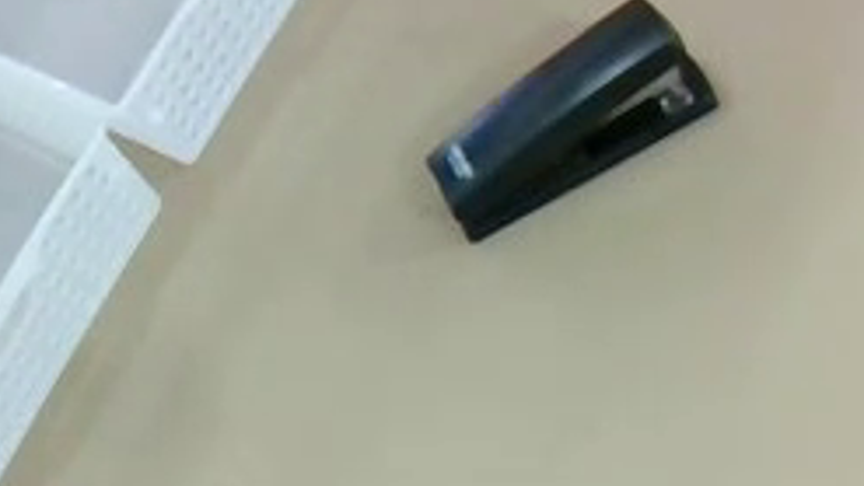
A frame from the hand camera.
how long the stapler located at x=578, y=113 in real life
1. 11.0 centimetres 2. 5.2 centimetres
1
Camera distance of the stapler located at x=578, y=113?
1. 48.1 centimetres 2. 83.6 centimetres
1
